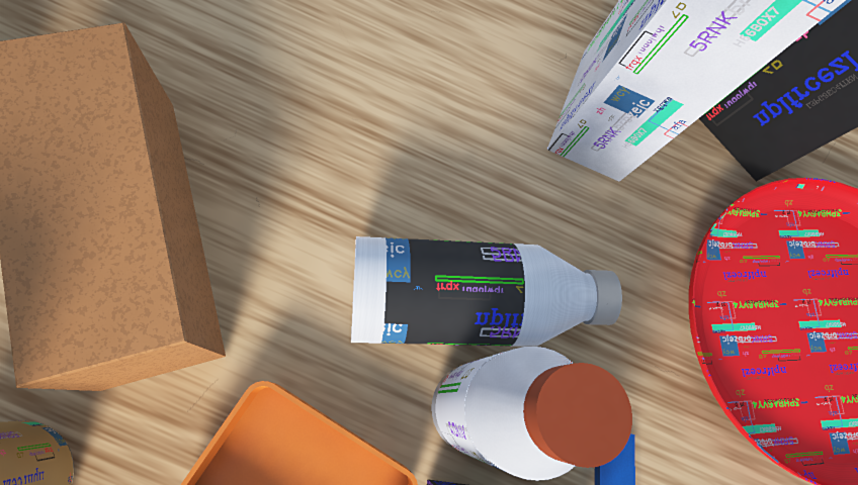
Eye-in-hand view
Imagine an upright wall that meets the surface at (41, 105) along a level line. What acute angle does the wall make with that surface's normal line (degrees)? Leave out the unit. 0
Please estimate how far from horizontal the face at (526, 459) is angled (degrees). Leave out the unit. 70
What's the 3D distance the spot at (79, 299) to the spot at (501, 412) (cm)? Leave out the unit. 17.1
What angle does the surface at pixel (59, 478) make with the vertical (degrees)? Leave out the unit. 0
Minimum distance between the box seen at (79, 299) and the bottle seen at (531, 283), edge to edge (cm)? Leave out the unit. 6.6
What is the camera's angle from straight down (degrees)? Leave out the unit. 18
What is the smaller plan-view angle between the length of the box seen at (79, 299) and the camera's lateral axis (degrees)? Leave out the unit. 73
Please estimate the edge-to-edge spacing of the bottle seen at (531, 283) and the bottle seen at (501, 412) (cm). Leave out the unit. 0.8
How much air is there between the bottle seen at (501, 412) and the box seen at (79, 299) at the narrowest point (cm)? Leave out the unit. 11.3
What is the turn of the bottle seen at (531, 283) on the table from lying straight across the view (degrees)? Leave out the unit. 0
